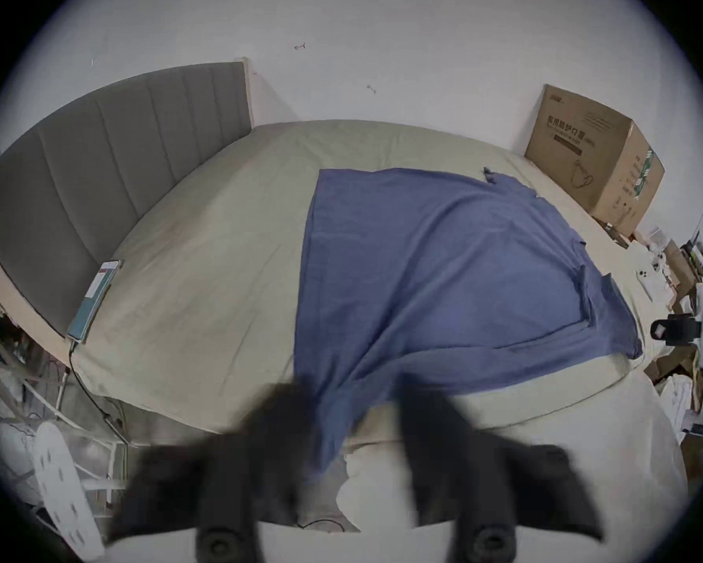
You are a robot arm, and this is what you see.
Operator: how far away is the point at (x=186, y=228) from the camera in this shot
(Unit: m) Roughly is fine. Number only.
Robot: 0.33
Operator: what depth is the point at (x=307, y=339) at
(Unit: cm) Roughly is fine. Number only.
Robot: 21
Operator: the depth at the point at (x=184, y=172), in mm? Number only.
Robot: 493
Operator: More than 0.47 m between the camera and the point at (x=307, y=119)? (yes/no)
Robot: yes
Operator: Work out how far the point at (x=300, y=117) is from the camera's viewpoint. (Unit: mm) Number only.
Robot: 898
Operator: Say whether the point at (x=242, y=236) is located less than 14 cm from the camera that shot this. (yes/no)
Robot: no
